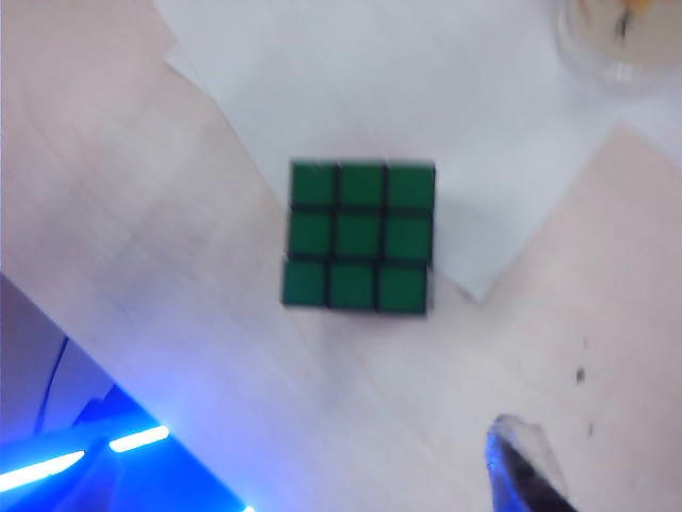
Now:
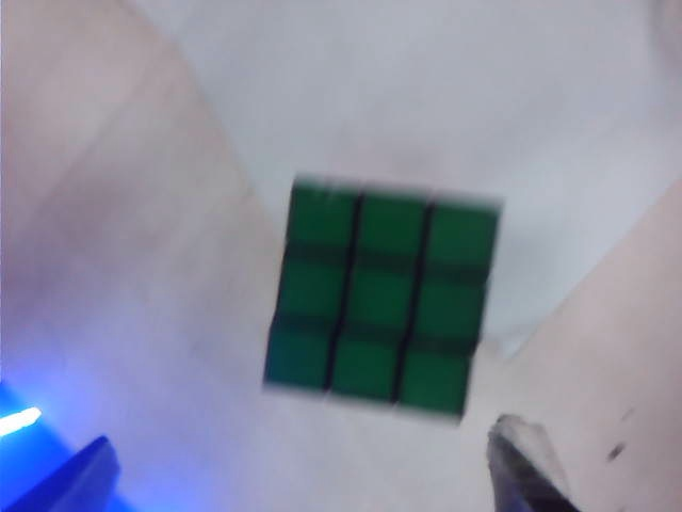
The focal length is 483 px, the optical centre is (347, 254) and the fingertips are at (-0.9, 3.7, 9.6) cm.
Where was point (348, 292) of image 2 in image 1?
[335, 233]
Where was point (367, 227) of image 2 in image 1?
[344, 187]
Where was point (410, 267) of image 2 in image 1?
[377, 211]
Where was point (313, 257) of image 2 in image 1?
[309, 211]
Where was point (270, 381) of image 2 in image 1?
[285, 303]
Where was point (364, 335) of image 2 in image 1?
[350, 262]
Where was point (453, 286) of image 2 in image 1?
[408, 221]
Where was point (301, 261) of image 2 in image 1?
[301, 214]
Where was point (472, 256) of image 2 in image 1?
[420, 200]
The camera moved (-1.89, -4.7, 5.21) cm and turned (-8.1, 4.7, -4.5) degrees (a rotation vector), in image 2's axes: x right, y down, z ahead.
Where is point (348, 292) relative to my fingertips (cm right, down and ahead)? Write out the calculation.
Same point in image 1: (335, 233)
Lens distortion: small
With the camera's turn undone = (335, 233) rotated by (8.1, -4.7, 4.5) degrees = (299, 161)
Disparity in y = 161 - 292 = -131 px
Pixels from centre = 161 - 254 = -93 px
Depth = (focal length * move down - pixels from centre * move ahead) / disparity = (483 * (-4.7) - (-93) * 5.21) / (-131) = (-2270.1 - (-484.53)) / (-131) = -1785.57 / (-131) = 13.6 cm
Right of the camera = (x - centre x) * depth / focal length = (348 - 347) * 13.6 / 483 = 0.0 cm
Down from the camera = (y - centre y) * depth / focal length = (292 - 254) * 13.6 / 483 = 1.1 cm
Offset = (right, down, depth) - fingertips = (0.0, 1.1, 13.6) - (-0.9, 3.7, 9.6) = (0.9, -2.6, 4.0) cm
Would closing now pinch that exact spot? no
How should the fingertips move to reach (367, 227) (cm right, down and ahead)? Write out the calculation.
Same point in image 1: (344, 187)
Lens distortion: small
With the camera's turn undone = (344, 187) rotated by (8.1, -4.7, 4.5) degrees = (312, 114)
Disparity in y = 114 - 227 = -113 px
Pixels from centre = 114 - 254 = -140 px
Depth = (focal length * move down - pixels from centre * move ahead) / disparity = (483 * (-4.7) - (-140) * 5.21) / (-113) = (-2270.1 - (-729.4)) / (-113) = -1540.7 / (-113) = 13.6 cm
Right of the camera = (x - centre x) * depth / focal length = (367 - 347) * 13.6 / 483 = 0.6 cm
Down from the camera = (y - centre y) * depth / focal length = (227 - 254) * 13.6 / 483 = -0.8 cm
Offset = (right, down, depth) - fingertips = (0.6, -0.8, 13.6) - (-0.9, 3.7, 9.6) = (1.5, -4.5, 4.0) cm
Would closing now pinch that exact spot? no
